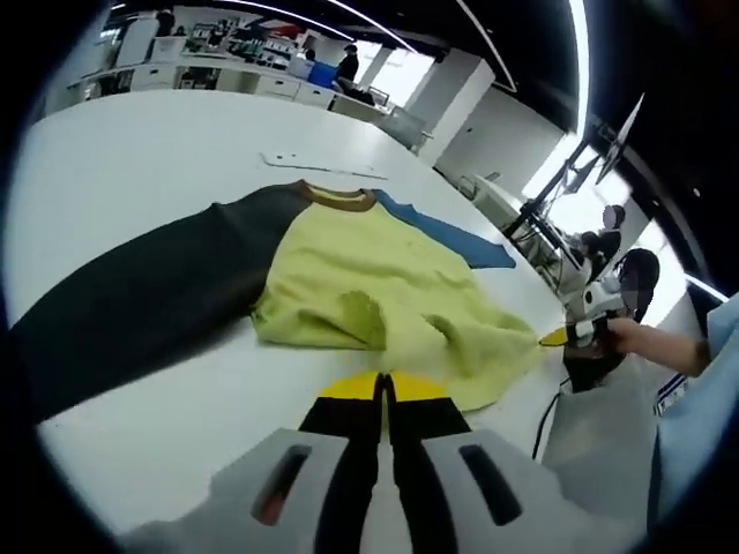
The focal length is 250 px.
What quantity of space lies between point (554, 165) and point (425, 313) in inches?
197.79

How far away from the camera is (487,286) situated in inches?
16.12

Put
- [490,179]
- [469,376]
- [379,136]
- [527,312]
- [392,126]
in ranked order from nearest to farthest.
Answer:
[469,376], [527,312], [379,136], [392,126], [490,179]

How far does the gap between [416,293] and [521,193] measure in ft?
16.031

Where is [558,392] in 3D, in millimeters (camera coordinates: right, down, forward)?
(300, 209, 291)

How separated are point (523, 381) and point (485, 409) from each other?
4.34 inches

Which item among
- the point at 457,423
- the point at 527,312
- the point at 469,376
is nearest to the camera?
the point at 457,423

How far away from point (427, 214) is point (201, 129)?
19.58 inches

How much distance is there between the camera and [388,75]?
14.778 feet

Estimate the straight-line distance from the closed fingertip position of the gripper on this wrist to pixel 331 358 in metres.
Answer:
0.064

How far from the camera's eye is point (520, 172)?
12.983 ft

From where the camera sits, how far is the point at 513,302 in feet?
1.397

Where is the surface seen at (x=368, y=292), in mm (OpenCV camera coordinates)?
(-12, 23, 243)

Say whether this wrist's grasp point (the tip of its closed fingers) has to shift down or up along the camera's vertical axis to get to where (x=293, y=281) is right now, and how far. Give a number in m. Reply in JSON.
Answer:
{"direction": "up", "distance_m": 0.041}

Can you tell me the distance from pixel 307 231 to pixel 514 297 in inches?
16.37

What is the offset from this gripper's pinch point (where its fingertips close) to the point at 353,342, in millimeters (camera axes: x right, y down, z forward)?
(-20, 9, 70)

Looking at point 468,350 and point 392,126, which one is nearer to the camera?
point 468,350

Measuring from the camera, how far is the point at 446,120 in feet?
11.984

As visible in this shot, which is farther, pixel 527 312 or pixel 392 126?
pixel 392 126

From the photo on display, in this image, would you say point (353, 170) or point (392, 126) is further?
point (392, 126)

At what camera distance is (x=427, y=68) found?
13.066 ft

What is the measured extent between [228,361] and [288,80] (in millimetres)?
2341

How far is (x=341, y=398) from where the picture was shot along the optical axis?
82 millimetres

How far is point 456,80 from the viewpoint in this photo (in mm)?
3170

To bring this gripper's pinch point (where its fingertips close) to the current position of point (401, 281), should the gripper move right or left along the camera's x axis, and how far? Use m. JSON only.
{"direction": "right", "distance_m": 0.026}

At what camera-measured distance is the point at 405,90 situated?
14.368ft

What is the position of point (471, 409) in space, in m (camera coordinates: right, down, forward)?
(0.088, 0.136, 0.197)
